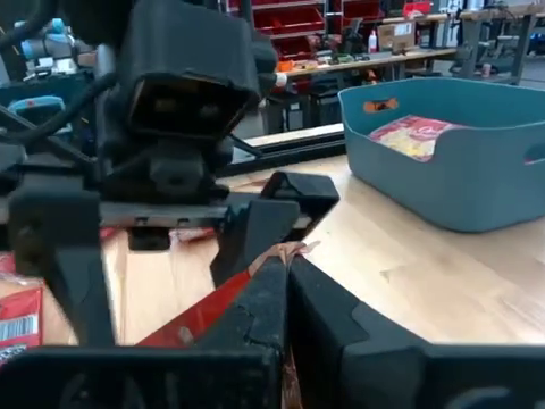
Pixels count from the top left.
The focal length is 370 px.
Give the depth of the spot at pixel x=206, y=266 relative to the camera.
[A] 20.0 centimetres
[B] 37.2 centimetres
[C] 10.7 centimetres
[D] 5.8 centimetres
[B]

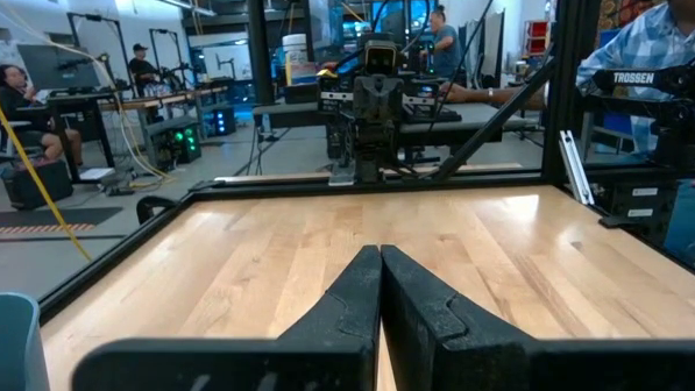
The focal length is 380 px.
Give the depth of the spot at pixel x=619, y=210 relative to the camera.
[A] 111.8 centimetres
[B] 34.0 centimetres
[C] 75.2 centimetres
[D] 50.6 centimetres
[C]

